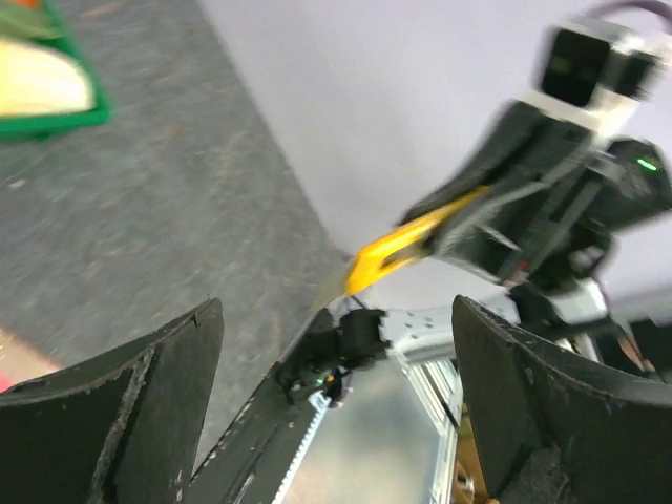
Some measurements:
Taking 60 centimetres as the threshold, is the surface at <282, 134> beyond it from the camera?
yep
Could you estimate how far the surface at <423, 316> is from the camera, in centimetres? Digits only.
62.3
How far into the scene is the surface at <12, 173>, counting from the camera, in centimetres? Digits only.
39.4
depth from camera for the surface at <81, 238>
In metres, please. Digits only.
0.431
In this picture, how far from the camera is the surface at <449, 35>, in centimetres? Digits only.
69.6
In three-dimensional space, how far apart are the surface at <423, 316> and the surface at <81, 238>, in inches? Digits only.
18.0
